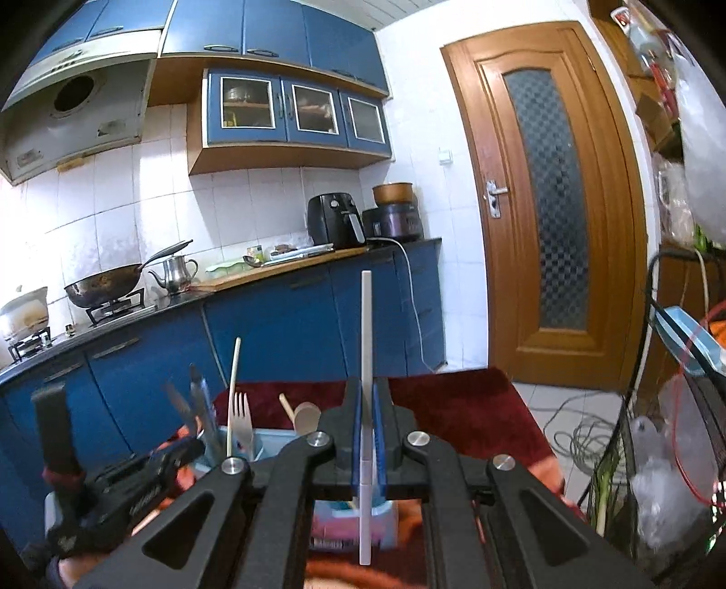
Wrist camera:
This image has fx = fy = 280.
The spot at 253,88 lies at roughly 83.2 cm from the camera.
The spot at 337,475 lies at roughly 6.9 cm from the camera.
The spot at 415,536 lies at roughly 20.8 cm from the camera.
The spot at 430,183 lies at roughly 139.7 cm from the camera.
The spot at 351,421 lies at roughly 8.9 cm from the camera.
